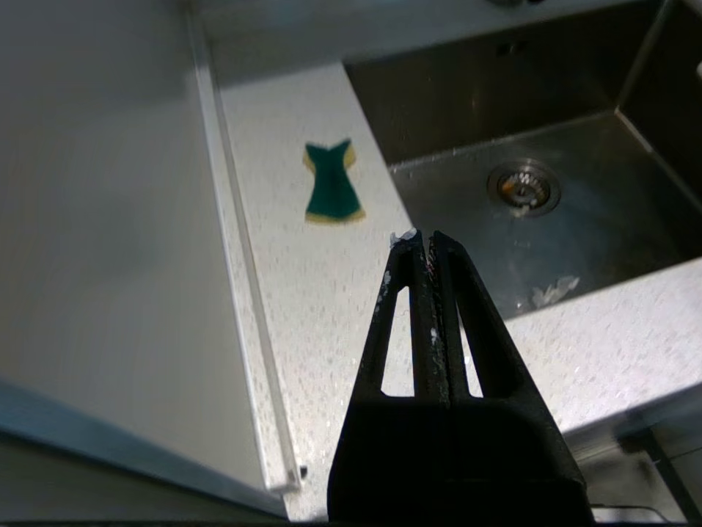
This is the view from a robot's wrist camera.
Between the surface at (271, 222) and the surface at (280, 91), the greater distance from the camera belongs to the surface at (280, 91).
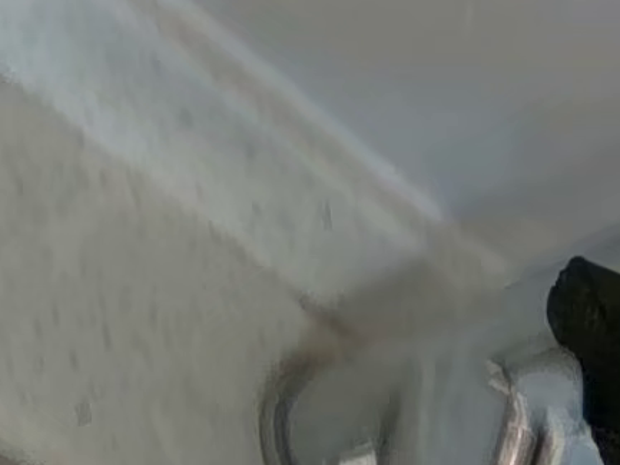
Between the surface at (420, 199) and the surface at (146, 431), the greater distance from the camera belongs to the surface at (420, 199).
